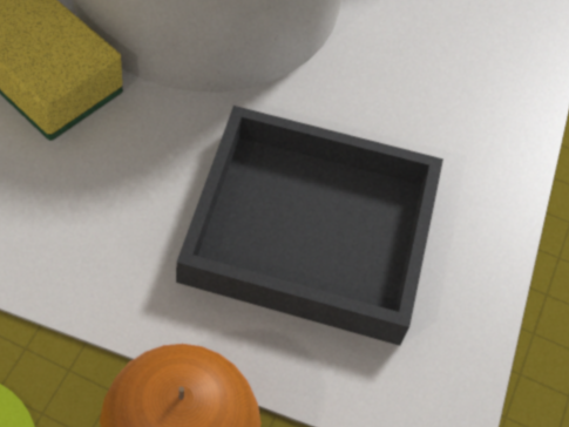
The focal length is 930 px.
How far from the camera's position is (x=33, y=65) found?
569 mm

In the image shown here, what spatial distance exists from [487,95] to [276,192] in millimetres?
169

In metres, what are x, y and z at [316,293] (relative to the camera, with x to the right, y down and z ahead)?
(0.017, 0.045, 0.519)

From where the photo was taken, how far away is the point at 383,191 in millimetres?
587

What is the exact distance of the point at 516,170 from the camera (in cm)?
61.1

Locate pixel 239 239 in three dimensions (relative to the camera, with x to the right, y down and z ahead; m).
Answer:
(-0.027, 0.016, 0.557)

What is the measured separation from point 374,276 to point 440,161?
8.4 centimetres

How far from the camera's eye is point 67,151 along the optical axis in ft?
1.910

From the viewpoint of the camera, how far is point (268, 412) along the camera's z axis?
1.665 feet

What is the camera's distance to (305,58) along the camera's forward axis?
0.637m

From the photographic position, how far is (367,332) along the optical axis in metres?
0.531

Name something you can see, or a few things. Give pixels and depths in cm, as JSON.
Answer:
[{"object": "tray", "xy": [312, 224], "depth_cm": 56.9}, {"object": "sponge", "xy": [39, 56], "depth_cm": 57.3}]

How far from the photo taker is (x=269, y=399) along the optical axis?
50.9 centimetres
